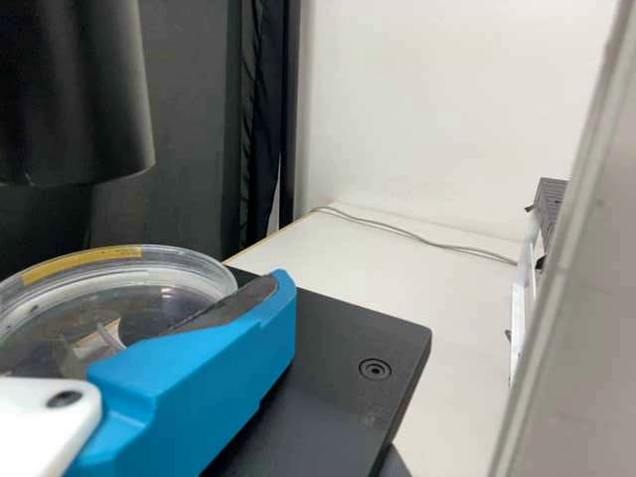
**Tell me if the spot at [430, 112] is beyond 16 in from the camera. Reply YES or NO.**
YES.

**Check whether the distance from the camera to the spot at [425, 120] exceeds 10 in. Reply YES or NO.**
YES.

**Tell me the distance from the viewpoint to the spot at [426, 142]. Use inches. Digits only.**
27.9

